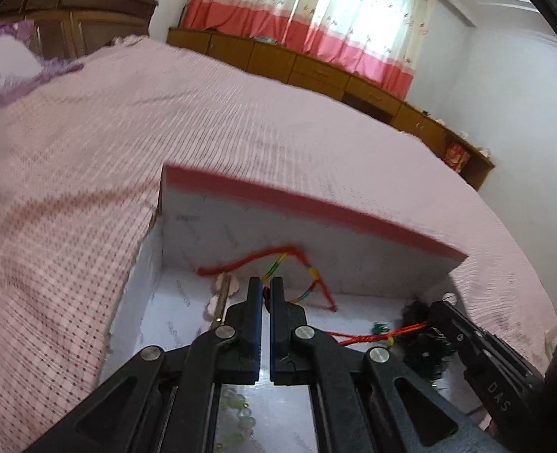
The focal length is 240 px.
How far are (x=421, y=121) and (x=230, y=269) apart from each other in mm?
2493

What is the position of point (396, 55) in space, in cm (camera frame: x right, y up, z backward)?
(125.8, 176.9, -178.7)

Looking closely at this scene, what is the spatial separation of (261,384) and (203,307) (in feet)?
0.215

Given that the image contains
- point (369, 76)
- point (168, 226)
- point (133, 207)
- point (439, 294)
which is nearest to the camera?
point (168, 226)

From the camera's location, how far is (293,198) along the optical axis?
14.1 cm

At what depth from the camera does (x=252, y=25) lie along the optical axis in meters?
1.537

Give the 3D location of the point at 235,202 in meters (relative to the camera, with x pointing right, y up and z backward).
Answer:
(-0.025, 0.014, -0.139)

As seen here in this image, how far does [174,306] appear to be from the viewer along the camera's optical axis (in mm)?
145

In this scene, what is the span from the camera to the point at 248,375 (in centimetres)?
6.5

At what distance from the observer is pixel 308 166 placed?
376 millimetres

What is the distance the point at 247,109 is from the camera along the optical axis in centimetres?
50.5

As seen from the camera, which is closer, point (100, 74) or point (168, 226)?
point (168, 226)

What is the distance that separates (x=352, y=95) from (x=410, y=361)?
2.251 meters

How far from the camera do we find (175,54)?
2.388 ft

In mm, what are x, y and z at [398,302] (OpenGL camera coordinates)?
(128, -80, -223)

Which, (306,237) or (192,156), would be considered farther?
(192,156)

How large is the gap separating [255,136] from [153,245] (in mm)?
316

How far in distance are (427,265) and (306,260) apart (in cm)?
12.1

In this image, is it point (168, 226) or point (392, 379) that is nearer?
point (392, 379)

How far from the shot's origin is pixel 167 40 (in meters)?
1.405

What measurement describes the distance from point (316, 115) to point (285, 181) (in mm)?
457

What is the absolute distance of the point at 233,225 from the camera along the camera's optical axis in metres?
0.151

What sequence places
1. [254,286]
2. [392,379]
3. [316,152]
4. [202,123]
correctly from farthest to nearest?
1. [316,152]
2. [202,123]
3. [254,286]
4. [392,379]
